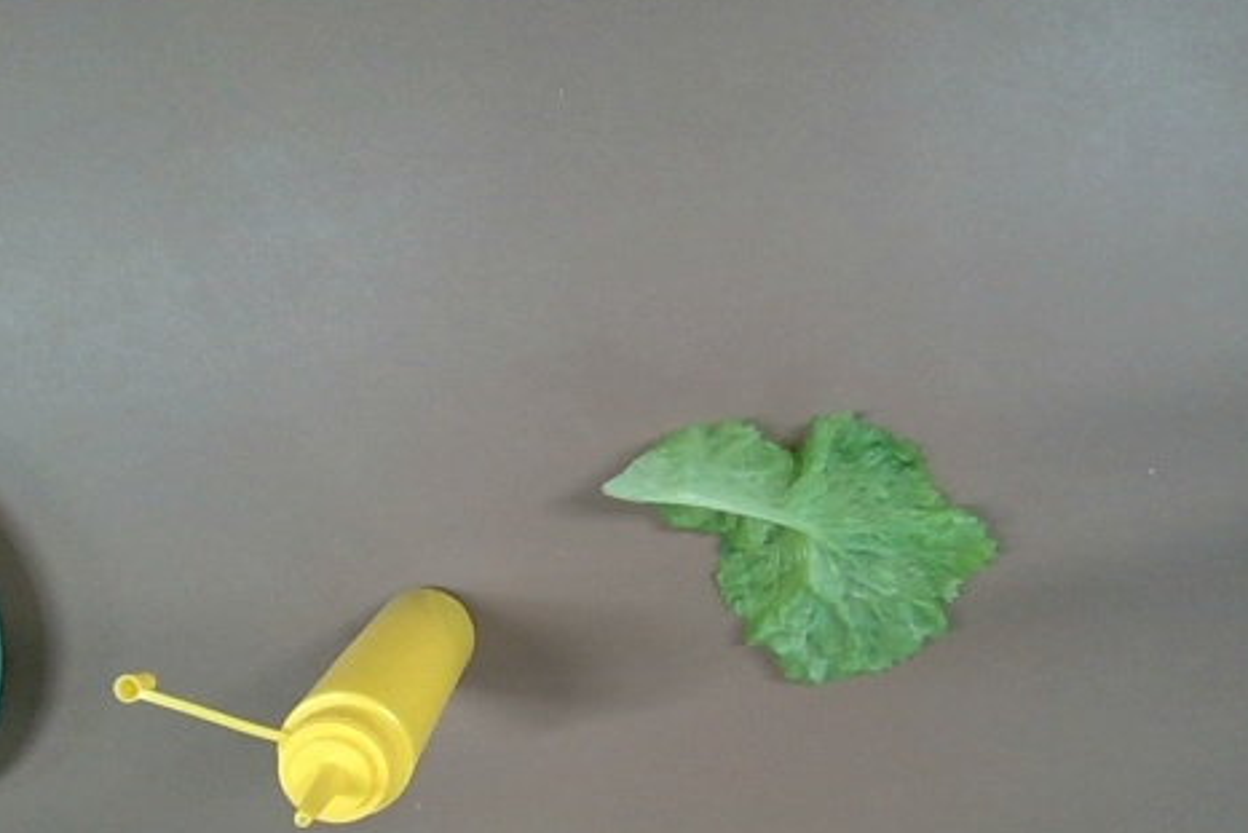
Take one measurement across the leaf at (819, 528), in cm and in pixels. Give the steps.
Real size ≈ 13.9 cm
Opposite edges: (718, 423), (926, 639)
Apparent size = sqrt((926 - 718)^2 + (639 - 423)^2) = 300 px
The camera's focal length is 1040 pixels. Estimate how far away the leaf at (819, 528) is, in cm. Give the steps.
Distance from the camera = focal length * real size / apparent size = 1040 * 13.9 / 300 = 48.2 cm
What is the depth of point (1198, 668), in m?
0.486
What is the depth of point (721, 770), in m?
0.505
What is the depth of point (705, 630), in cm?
49.0
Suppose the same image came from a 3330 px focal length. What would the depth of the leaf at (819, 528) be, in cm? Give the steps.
Distance from the camera = focal length * real size / apparent size = 3330 * 13.9 / 300 = 154.3 cm
